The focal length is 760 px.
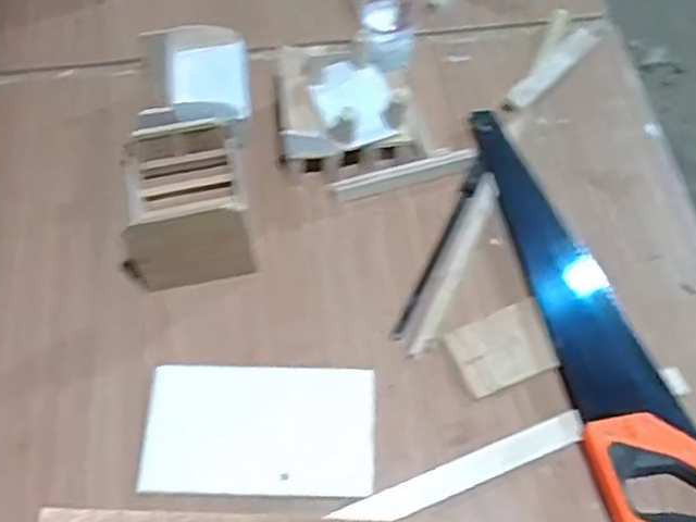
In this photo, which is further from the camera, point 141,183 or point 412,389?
point 141,183

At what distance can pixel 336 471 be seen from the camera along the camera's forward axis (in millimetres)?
701

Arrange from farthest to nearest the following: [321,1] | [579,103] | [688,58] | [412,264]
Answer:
[688,58] > [321,1] > [579,103] > [412,264]

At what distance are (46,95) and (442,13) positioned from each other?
0.522m

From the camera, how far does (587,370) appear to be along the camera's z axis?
0.740 metres

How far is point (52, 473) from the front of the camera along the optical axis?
70.7 centimetres

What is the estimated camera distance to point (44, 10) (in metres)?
1.036

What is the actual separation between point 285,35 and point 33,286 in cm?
46.4

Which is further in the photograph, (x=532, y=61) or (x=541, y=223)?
(x=532, y=61)

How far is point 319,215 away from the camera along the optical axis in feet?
2.776

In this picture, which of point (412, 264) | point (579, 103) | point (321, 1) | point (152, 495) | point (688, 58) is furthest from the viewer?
point (688, 58)

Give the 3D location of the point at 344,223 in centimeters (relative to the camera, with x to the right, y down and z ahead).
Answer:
(-0.4, -4.1, 84.3)

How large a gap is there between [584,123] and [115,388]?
2.018 feet

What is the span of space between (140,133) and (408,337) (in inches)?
14.29

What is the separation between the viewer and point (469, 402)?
740 mm

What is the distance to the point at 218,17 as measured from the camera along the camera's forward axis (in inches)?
40.43

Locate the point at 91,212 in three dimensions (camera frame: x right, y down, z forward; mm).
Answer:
(-288, -54, 852)

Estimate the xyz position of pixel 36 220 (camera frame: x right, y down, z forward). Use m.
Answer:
(-0.351, -0.046, 0.853)

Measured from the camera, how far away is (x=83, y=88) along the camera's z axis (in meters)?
0.918

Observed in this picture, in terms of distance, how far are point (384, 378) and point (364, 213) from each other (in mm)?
199

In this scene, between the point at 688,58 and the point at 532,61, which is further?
the point at 688,58

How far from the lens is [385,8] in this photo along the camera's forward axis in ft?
2.940

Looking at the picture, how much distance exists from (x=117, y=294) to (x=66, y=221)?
0.391 ft
